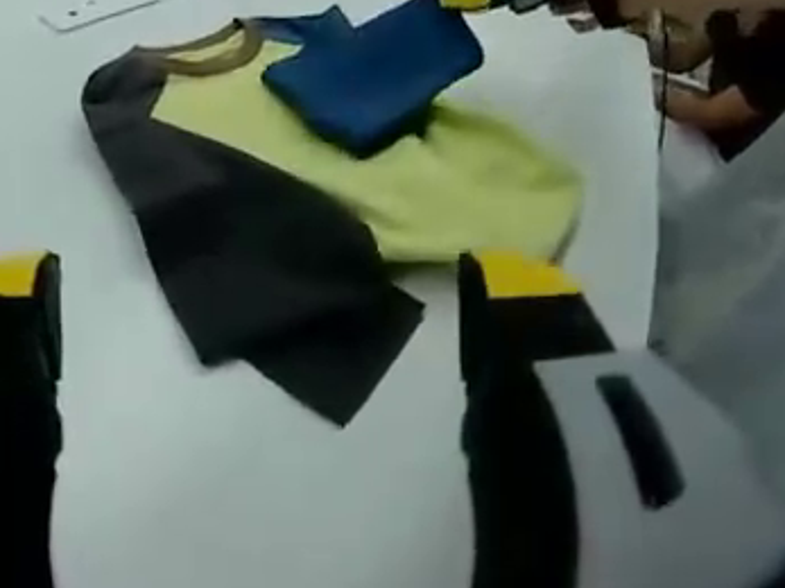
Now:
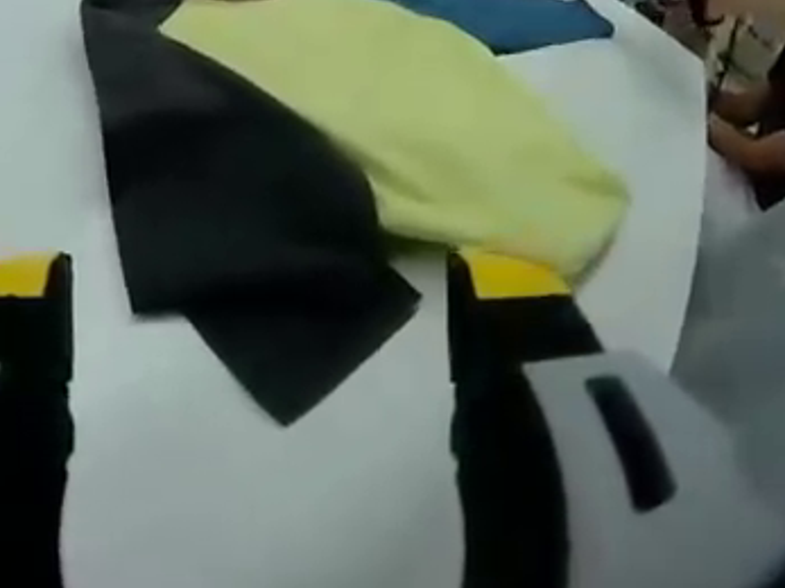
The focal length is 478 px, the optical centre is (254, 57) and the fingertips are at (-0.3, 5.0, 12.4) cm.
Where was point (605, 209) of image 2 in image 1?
[566, 204]
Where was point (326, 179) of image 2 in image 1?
[327, 227]
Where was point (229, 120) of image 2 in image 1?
[234, 189]
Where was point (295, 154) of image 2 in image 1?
[295, 208]
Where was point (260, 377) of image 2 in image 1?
[311, 390]
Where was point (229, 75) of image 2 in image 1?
[219, 148]
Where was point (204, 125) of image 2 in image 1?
[215, 196]
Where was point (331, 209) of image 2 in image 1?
[336, 251]
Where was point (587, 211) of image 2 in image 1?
[550, 210]
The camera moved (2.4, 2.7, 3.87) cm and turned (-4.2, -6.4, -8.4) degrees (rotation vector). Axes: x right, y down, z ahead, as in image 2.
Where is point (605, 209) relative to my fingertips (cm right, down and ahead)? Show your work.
In image 1: (566, 204)
Lens distortion: too large to triangulate
Depth ≈ 21.7 cm
Right of the camera ≈ 20.9 cm
Down from the camera ≈ 9.0 cm
From the fingertips = (right, down, depth) - fingertips = (20.9, 9.0, 21.7) - (-0.3, 5.0, 12.4) = (21.2, 4.0, 9.3) cm
Is that point where the fingertips would close? no
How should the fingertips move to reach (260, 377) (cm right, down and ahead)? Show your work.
In image 1: (311, 390)
Lens distortion: large, but it mostly cancels out here
With the camera's turn undone = (311, 390) rotated by (4.2, 6.4, 8.4) degrees = (316, 353)
Disparity in x = 316 - 260 = 56 px
Pixels from centre = 316 - 254 = 62 px
Depth = (focal length × move right - pixels from centre × move ahead) / disparity = (478 × 2.4 - 62 × 3.87) / 56 = (1147.2 - 239.94) / 56 = 907.26 / 56 = 16.2 cm
Right of the camera ≈ 0.2 cm
Down from the camera ≈ 13.0 cm
From the fingertips = (right, down, depth) - fingertips = (0.2, 13.0, 16.2) - (-0.3, 5.0, 12.4) = (0.5, 8.0, 3.8) cm
Is that point where the fingertips would close? no
